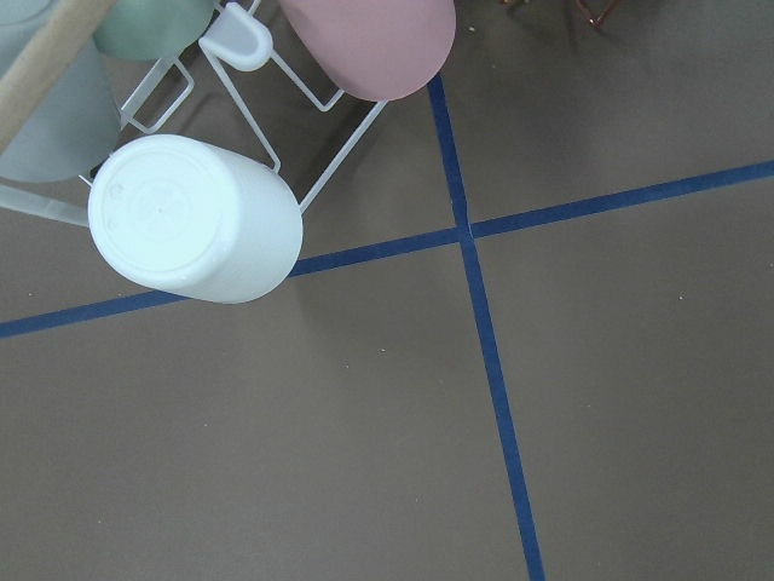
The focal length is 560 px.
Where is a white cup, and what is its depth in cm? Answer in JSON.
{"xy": [191, 218], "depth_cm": 20.2}
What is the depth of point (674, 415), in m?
0.355
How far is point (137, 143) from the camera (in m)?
0.201
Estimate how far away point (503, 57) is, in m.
0.356
